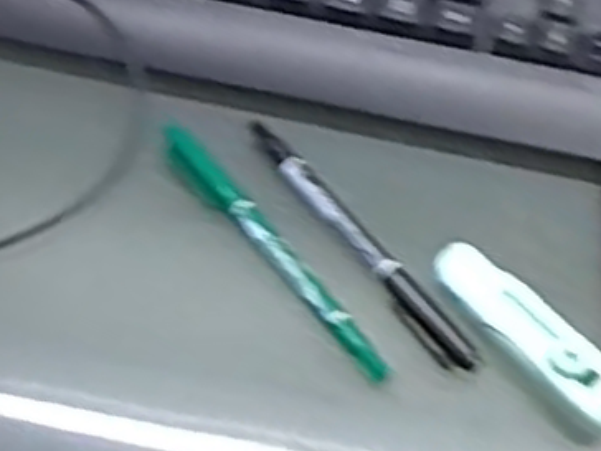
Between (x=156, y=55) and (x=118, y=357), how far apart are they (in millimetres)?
138

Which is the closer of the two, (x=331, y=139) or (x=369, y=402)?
(x=369, y=402)

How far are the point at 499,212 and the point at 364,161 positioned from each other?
2.38 inches

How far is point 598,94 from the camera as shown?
456mm

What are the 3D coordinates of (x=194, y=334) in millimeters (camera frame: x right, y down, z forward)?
(-40, 41, 408)

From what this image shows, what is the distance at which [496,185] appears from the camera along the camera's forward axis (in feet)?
1.49

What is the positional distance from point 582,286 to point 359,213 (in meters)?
0.09

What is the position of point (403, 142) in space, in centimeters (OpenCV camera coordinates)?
(4.5, -3.6, 46.7)

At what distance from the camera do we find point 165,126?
45.7 centimetres

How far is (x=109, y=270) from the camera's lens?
1.382 feet

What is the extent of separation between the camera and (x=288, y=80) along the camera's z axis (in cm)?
47.2

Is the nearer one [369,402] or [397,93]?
[369,402]

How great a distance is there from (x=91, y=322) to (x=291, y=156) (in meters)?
0.11

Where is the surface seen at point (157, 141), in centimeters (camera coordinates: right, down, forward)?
(-5.9, -3.5, 45.3)

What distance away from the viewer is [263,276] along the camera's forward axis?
41.8cm

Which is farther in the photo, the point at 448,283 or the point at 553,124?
the point at 553,124

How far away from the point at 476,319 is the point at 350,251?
56 millimetres

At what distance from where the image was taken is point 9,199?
1.442 feet

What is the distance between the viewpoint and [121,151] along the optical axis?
0.45 meters

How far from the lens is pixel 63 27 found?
47.3 centimetres

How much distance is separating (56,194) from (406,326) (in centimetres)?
15.1
